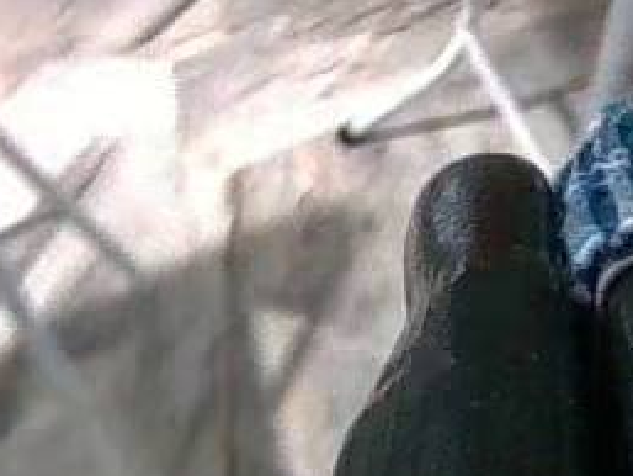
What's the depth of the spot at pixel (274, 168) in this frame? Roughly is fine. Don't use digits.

fifty-two inches

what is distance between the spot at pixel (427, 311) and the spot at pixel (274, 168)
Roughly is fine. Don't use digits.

forty-nine inches

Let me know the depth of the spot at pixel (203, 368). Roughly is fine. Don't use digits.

forty-five inches

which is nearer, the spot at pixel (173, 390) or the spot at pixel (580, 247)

the spot at pixel (580, 247)

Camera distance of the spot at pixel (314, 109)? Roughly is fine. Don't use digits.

fifty-four inches

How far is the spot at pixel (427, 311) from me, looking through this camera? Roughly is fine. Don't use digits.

three inches

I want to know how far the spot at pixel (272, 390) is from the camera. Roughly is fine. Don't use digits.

forty-two inches

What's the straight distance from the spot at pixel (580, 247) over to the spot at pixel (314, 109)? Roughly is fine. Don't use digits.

fifty-two inches

